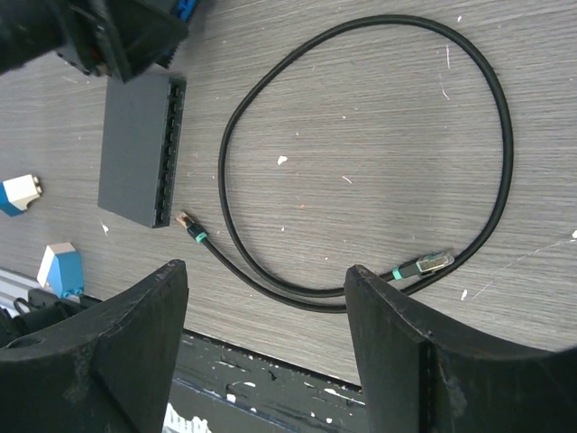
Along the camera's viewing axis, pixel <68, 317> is 52.8cm out.
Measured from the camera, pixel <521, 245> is 26.6cm away.
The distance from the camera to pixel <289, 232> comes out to 35.5cm.
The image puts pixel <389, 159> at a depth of 30.5cm.
